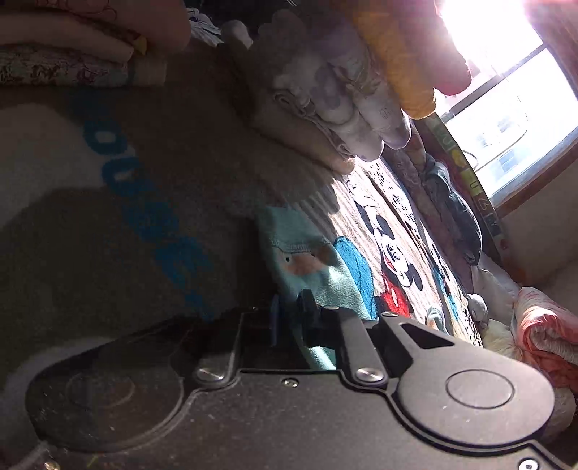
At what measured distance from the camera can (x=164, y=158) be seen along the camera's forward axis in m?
0.15

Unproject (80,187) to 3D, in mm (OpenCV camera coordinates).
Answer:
(-101, -22, 98)

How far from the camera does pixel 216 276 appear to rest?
0.14 meters

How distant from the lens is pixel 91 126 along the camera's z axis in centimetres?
11.6

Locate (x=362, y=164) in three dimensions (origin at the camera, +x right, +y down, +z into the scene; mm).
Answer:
(176, -169, 636)

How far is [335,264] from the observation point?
198 mm

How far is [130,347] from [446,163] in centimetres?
172.2

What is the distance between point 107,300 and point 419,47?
1.154ft

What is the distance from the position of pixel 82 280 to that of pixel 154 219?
52mm

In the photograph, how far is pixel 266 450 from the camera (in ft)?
0.13

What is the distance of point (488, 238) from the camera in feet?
4.72

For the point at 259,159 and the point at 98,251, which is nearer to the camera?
the point at 98,251

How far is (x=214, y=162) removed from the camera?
0.617 feet

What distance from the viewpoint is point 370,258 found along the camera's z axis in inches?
12.77

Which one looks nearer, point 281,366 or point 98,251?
point 98,251

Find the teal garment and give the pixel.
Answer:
(318, 275)

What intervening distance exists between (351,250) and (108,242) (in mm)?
240

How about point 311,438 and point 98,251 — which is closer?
point 311,438
